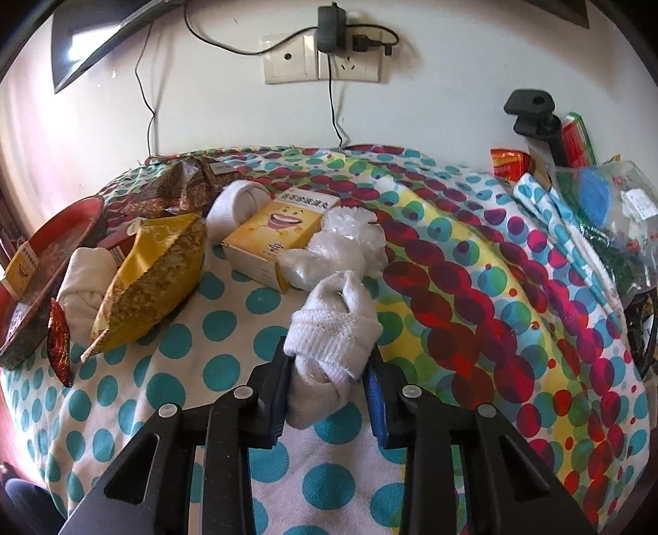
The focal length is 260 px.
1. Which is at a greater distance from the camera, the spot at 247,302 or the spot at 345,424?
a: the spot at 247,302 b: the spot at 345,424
a
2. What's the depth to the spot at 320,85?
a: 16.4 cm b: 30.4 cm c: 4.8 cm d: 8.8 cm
b
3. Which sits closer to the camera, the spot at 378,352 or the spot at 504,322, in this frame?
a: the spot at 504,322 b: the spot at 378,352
b
